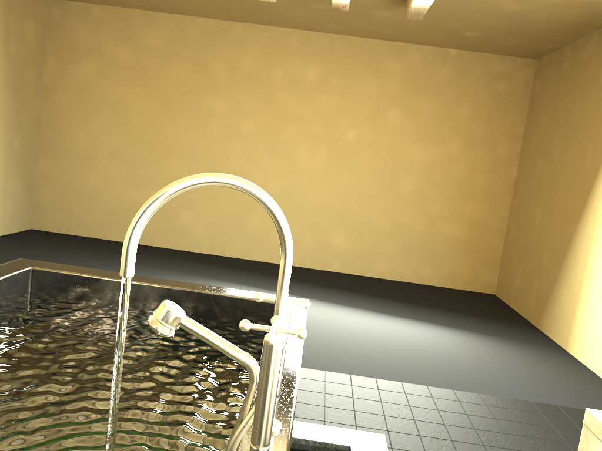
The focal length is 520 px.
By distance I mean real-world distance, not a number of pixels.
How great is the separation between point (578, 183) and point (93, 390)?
4305mm

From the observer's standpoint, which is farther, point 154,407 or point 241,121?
point 241,121

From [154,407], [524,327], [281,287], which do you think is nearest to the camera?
[281,287]

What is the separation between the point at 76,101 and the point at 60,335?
16.8 feet

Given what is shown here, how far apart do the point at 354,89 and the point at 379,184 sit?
1.10m

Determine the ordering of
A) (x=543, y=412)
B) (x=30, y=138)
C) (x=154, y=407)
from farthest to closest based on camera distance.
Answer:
(x=30, y=138) → (x=543, y=412) → (x=154, y=407)

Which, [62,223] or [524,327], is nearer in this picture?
[524,327]

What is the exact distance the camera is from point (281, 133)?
19.4ft

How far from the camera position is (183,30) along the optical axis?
5856 millimetres

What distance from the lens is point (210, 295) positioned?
5.90 feet

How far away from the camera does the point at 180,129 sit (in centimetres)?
598

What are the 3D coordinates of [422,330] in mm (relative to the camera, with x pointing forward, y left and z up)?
(4230, -990, -921)

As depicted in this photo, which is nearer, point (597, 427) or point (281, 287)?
point (281, 287)

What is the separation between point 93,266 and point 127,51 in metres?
2.57

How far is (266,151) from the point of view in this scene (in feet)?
19.5

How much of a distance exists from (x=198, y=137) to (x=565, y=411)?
450cm

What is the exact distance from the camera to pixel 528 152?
5573 mm

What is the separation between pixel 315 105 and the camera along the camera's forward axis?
5876 mm

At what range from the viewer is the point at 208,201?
6049 mm

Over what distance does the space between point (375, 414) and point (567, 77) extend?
3845 millimetres

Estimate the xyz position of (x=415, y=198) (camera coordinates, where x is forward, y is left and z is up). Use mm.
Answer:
(5932, -1308, 214)

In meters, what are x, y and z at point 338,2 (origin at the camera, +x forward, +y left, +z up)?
(4.13, -0.30, 1.71)

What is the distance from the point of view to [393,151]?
588cm
